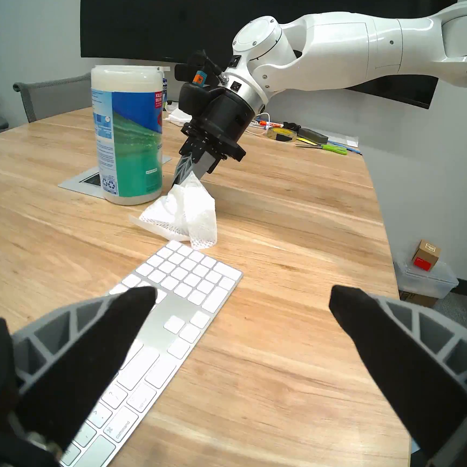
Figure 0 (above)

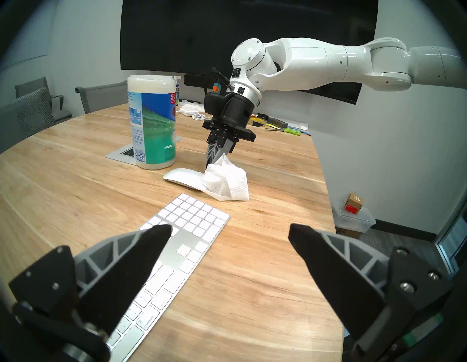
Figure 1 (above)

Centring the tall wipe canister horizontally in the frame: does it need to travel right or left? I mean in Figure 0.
right
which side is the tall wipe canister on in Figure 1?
left
